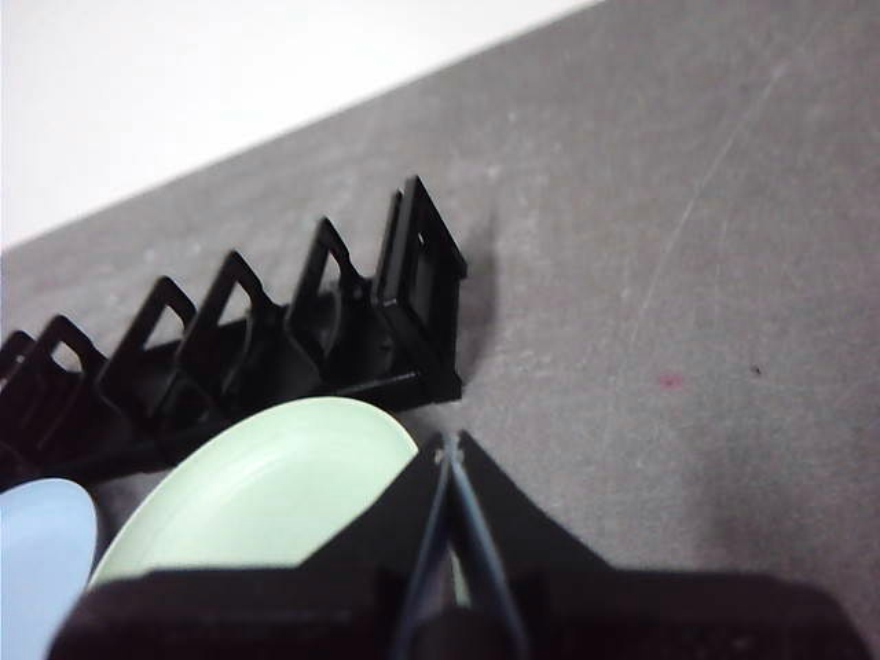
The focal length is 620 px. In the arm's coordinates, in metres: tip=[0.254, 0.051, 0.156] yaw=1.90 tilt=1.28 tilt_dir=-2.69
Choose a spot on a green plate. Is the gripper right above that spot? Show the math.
Green plate: at (268, 502)
Where the gripper would land: below the picture
Gap right in the picture ≈ -0.170 m
Gap up in the picture ≈ 0.135 m
Picture right, in the arm's axes = (cos(yaw), sin(yaw)) = (cos(1.90), sin(1.90)) = (-0.323, 0.946)
Picture up, in the arm's axes = (-sin(yaw), cos(yaw)) = (-0.946, -0.323)
Move = gap right · picture right + gap up · picture up = -0.170 · (-0.323, 0.946) + 0.135 · (-0.946, -0.323) = (-0.073, -0.204) m
Goal = tip + move = (0.254, 0.051) + (-0.073, -0.204) = (0.181, -0.153) m
Length of the move = √((-0.073)² + (-0.204)²) = 0.217 m
Lined up (within 0.02 m)? 0.217 ≥ 0.02, so no
